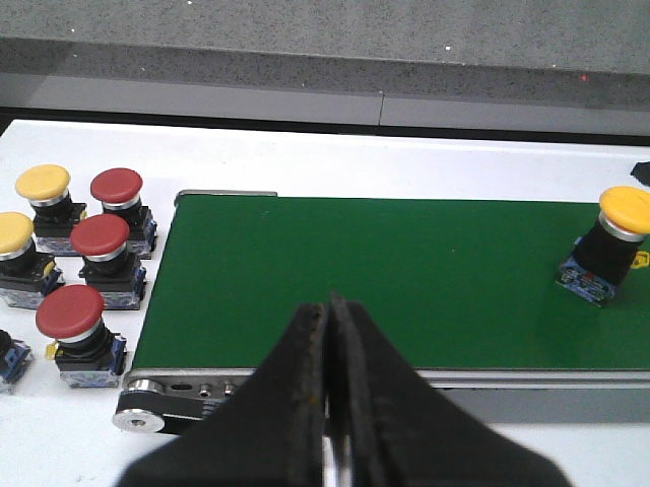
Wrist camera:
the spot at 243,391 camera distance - 3.0 in.
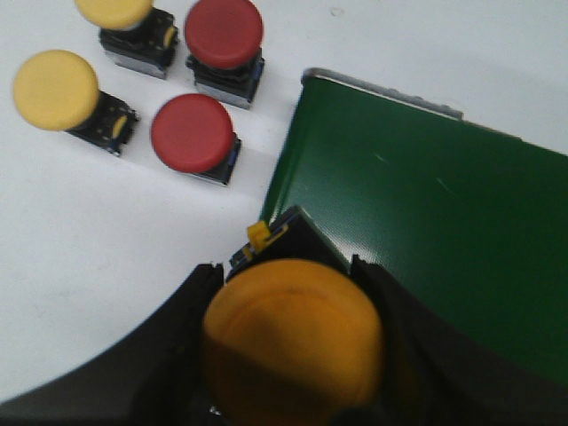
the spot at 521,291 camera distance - 8.3 in.
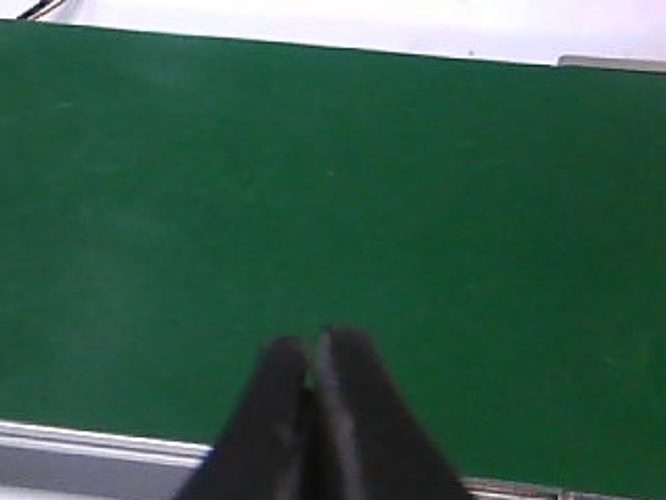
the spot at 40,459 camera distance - 12.6 in.
